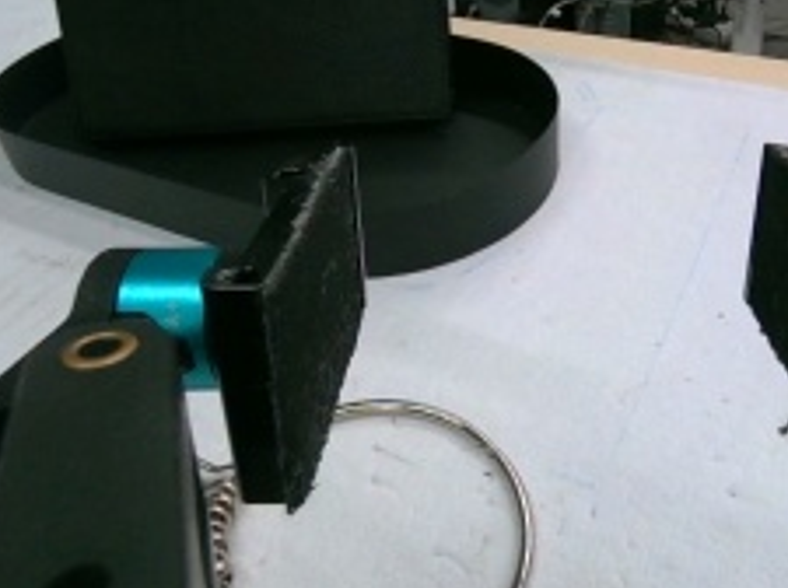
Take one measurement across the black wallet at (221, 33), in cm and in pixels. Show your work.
Real span ≈ 18.5 cm
Edges: (65, 48), (445, 12)
Span in pixels = sqrt((445 - 65)^2 + (48 - 12)^2) = 382 px
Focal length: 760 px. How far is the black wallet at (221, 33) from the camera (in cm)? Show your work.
Distance from the camera = focal length * real span / span in pixels = 760 * 18.5 / 382 = 36.8 cm
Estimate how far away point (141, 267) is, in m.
0.087
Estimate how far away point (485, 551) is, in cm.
19.6
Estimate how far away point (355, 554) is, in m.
0.197
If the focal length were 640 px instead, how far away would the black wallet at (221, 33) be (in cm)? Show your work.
Distance from the camera = focal length * real span / span in pixels = 640 * 18.5 / 382 = 31.0 cm
